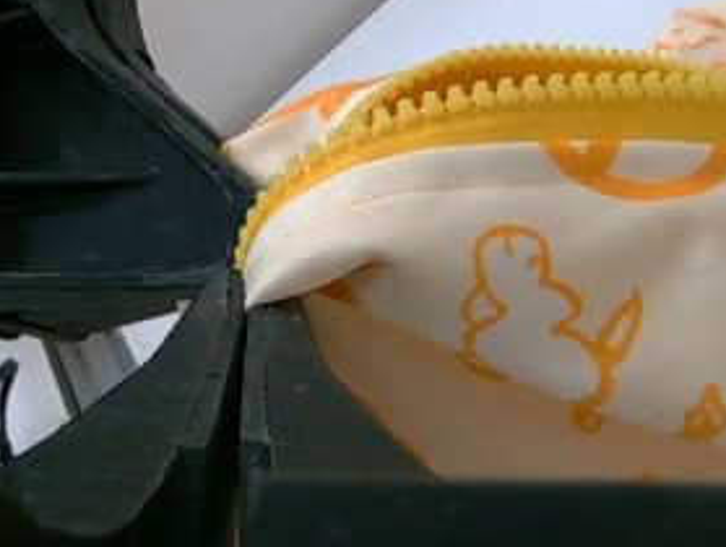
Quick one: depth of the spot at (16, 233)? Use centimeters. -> Around 20.5cm.
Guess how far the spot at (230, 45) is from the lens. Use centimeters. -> 82.1cm or so.
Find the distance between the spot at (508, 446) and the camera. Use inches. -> About 5.7in from the camera.
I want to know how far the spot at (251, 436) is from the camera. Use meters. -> The camera is 0.089m from the spot at (251, 436).
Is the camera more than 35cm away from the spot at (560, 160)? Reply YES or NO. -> NO.
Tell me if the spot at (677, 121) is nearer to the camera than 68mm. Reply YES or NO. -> NO.
